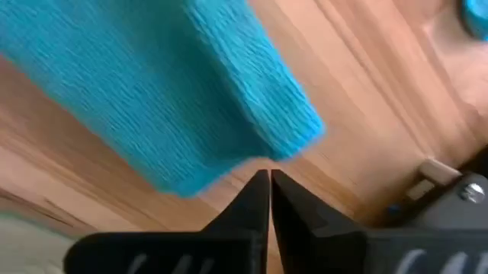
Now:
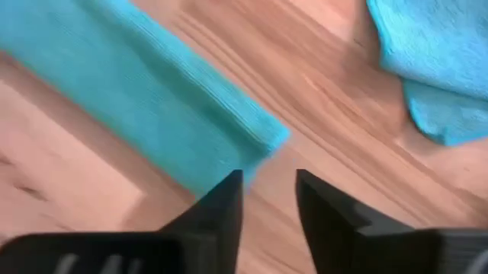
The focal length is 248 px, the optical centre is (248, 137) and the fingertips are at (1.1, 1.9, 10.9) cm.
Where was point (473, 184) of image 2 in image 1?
[480, 100]
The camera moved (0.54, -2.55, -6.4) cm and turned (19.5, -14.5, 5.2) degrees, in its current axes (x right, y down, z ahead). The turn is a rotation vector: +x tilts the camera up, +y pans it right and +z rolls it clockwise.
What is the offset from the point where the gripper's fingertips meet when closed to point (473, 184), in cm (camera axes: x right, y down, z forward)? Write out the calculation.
Match in image 1: (480, 100)
Lens distortion: small
Corrected for the turn = (480, 100) rotated by (-19.5, 14.5, -5.2) degrees = (632, 156)
Parallax in x = 632 − 473 = 159 px
Pixels from centre = 632 − 248 = 384 px
Depth = (focal length × move right − pixels from centre × move ahead) / parallax = (248 × 0.54 − 384 × (-6.4)) / 159 = (133.92 − (-2457.6)) / 159 = 2591.52 / 159 = 16.3 cm
Right of the camera ≈ 15.1 cm
Down from the camera ≈ 3.1 cm
Offset = (right, down, depth) − fingertips = (15.1, 3.1, 16.3) − (1.1, 1.9, 10.9) = (14.0, 1.2, 5.4) cm
Is that point where the fingertips would close? no
